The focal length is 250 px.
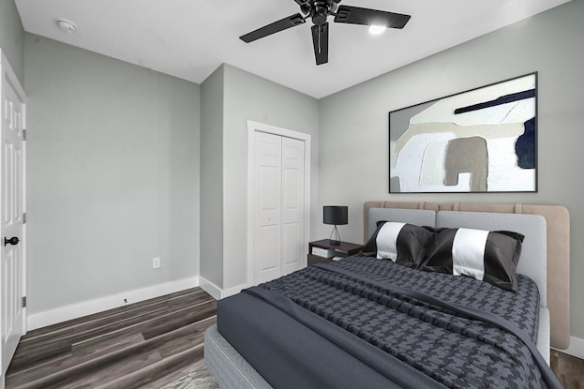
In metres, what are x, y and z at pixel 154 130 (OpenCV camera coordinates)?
(-1.70, -0.79, 3.13)

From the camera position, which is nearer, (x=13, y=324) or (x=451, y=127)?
(x=13, y=324)

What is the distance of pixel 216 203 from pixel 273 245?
991 mm

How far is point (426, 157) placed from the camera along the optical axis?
2780 mm

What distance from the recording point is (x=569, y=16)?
6.56ft

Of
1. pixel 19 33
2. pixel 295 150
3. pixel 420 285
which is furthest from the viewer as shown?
pixel 295 150

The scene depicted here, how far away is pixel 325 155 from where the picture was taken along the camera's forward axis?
156 inches

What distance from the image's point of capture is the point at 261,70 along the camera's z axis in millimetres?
3163

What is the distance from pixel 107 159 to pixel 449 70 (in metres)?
3.81

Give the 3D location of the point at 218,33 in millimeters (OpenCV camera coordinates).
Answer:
(-706, -1557, 2441)

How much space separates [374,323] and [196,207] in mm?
2849

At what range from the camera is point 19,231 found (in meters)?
2.16

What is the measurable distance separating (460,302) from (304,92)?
10.8 feet

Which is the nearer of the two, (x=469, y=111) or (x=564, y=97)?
(x=564, y=97)

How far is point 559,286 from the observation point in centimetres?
197

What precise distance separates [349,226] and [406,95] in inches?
72.2

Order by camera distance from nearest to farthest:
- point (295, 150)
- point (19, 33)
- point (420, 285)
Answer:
point (420, 285), point (19, 33), point (295, 150)

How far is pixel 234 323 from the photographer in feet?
4.94

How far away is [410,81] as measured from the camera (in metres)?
2.94

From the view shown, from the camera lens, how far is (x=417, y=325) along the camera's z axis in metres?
1.25

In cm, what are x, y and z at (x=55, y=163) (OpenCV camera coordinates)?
(-234, -31, 251)

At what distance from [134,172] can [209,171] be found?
0.84m

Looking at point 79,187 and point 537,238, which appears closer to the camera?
point 537,238
